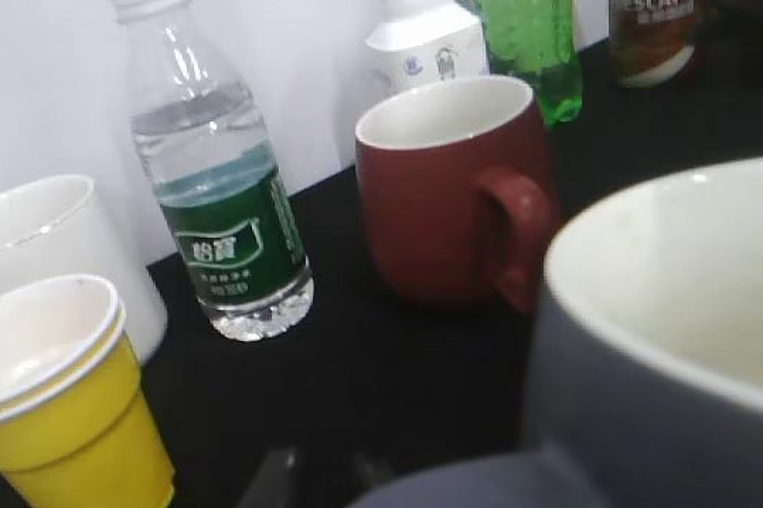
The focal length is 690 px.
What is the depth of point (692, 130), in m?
0.40
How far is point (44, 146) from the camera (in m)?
0.39
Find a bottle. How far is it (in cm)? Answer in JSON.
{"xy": [201, 142], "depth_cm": 28.9}
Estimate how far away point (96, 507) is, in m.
0.24
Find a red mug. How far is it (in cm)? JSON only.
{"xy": [459, 197], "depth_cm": 27.4}
